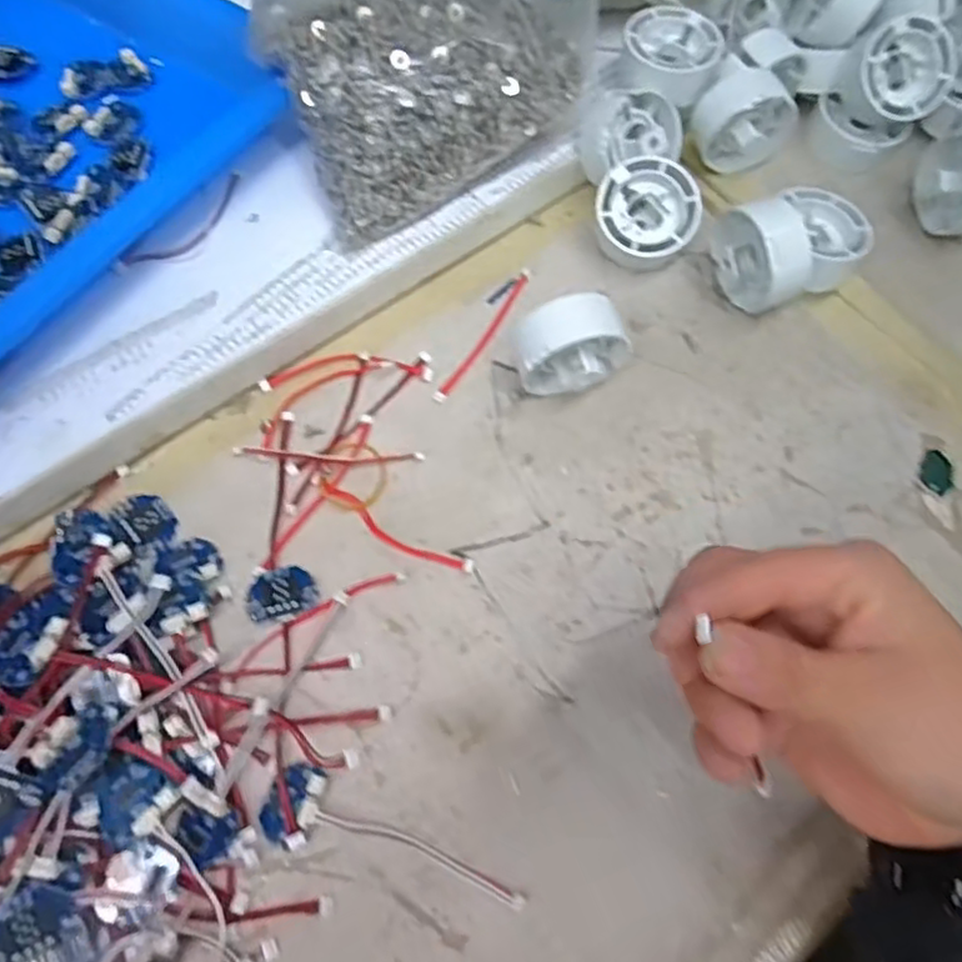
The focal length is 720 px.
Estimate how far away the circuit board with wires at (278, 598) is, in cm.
30.9
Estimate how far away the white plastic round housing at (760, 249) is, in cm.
37.0
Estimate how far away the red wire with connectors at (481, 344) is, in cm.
37.2
